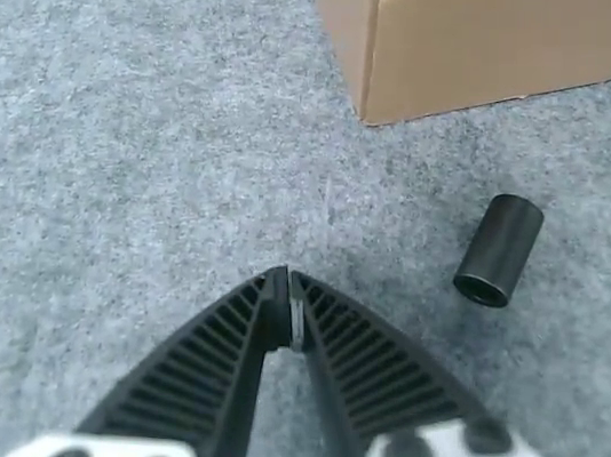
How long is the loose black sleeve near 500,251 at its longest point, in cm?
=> Approx. 4 cm
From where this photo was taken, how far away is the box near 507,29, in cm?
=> Approx. 17 cm
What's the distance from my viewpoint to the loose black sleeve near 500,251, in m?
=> Approx. 0.16 m
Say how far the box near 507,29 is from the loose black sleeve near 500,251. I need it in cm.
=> Approx. 7 cm
